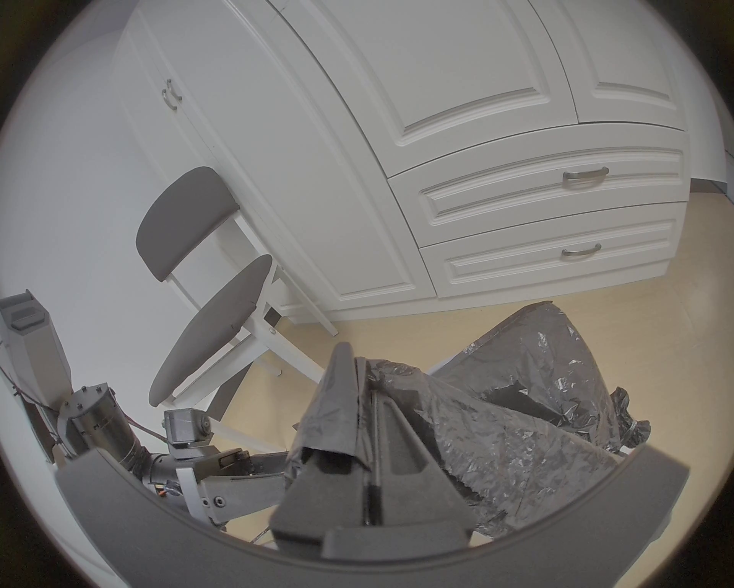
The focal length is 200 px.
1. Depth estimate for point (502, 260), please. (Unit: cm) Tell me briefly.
Point (502, 260) appears at a camera distance of 42.0 centimeters.
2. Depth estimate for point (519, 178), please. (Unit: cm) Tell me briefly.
Point (519, 178) appears at a camera distance of 28.2 centimeters.
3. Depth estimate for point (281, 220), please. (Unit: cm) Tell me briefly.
Point (281, 220) appears at a camera distance of 53.2 centimeters.
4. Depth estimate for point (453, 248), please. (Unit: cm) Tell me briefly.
Point (453, 248) appears at a camera distance of 44.7 centimeters.
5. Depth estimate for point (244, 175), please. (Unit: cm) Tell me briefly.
Point (244, 175) appears at a camera distance of 44.2 centimeters.
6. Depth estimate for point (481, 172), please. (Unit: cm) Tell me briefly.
Point (481, 172) appears at a camera distance of 30.4 centimeters.
